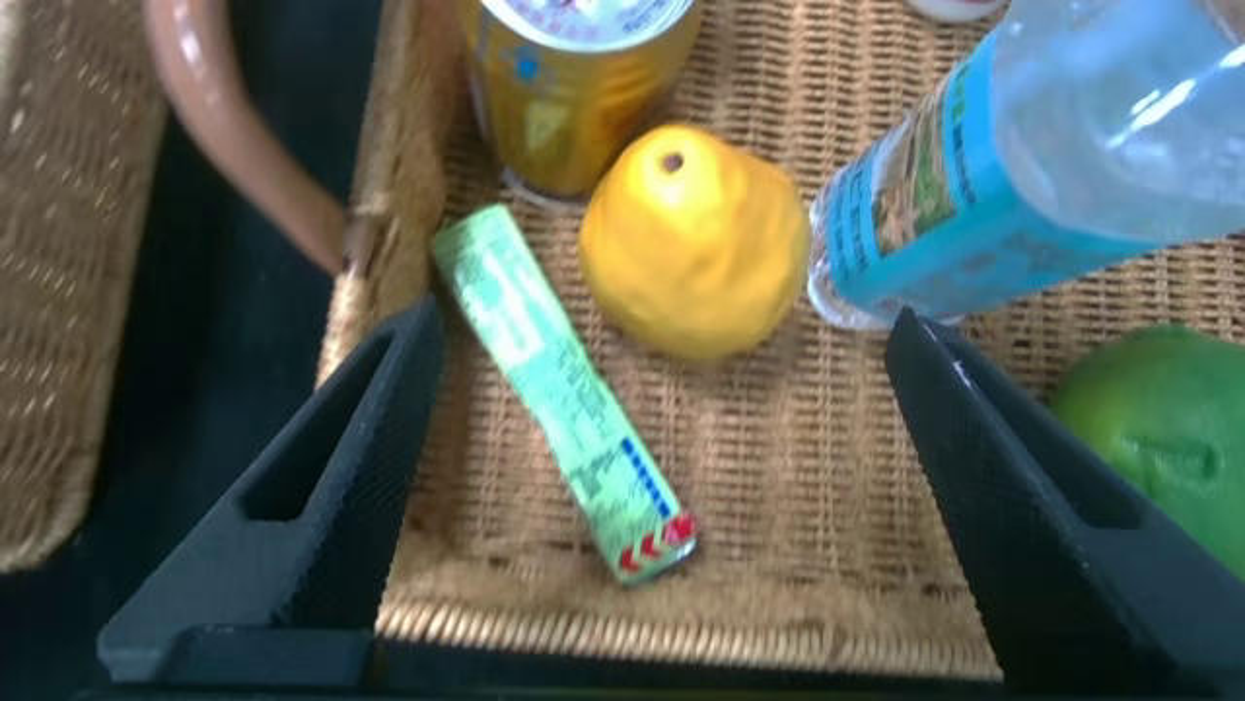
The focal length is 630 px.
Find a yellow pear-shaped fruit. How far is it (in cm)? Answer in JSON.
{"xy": [695, 240], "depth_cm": 16.6}
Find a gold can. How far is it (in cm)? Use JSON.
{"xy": [578, 80], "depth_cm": 15.6}
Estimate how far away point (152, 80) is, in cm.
21.7
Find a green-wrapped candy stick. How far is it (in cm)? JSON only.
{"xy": [557, 396], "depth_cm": 19.9}
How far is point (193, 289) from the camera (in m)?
0.221
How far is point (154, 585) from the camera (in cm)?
7.2
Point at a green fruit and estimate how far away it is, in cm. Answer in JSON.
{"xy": [1158, 439], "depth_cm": 18.4}
